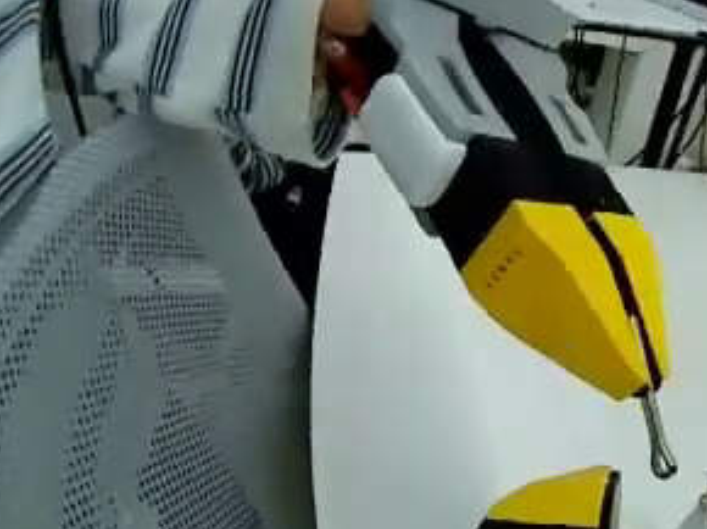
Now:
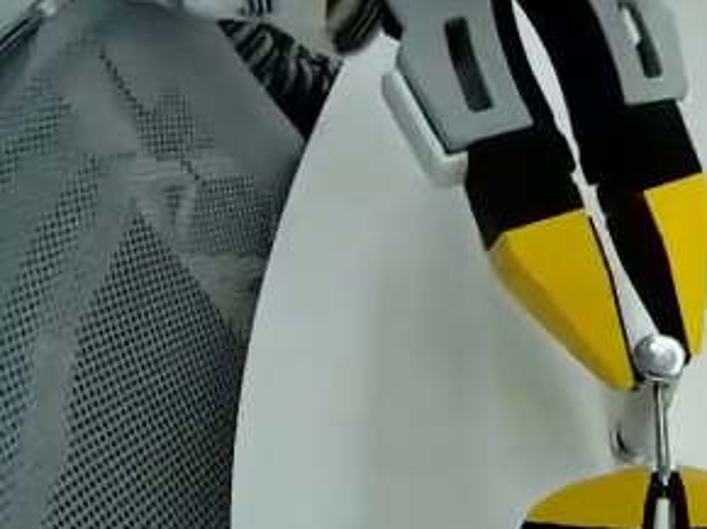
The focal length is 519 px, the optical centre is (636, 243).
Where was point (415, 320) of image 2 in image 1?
[471, 488]
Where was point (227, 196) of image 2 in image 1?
[252, 358]
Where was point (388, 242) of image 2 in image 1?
[426, 419]
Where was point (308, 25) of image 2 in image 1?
moved
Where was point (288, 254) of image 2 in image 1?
[328, 424]
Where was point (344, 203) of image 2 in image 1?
[371, 379]
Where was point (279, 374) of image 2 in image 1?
out of view
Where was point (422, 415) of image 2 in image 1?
out of view
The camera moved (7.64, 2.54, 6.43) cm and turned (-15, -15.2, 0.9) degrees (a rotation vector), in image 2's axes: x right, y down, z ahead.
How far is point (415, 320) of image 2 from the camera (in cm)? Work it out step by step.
Same point in image 1: (471, 488)
Lens distortion: too large to triangulate
Depth by eye ≈ 19.7 cm
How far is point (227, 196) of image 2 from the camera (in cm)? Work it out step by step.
Same point in image 1: (252, 358)
Lens distortion: too large to triangulate
Depth by eye ≈ 21.4 cm
